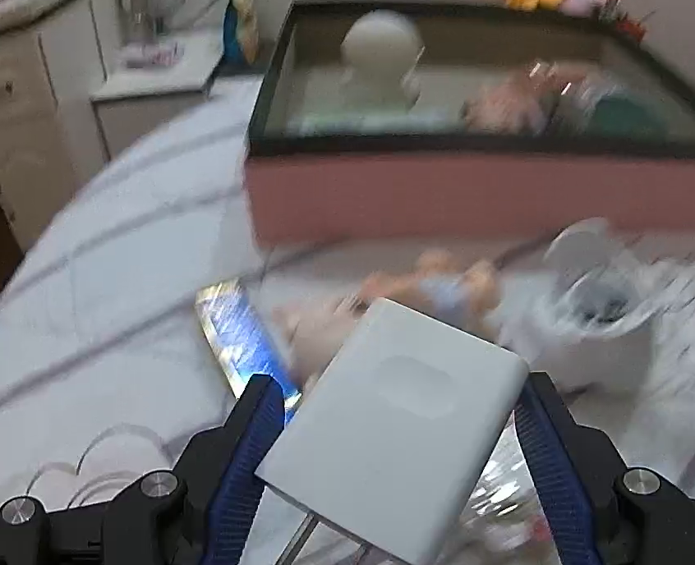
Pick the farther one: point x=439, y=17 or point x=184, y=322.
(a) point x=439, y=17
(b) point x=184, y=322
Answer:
a
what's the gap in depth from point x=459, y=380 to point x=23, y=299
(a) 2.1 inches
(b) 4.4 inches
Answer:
b
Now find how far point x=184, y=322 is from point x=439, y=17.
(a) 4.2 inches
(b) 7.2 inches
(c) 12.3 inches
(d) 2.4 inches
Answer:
c
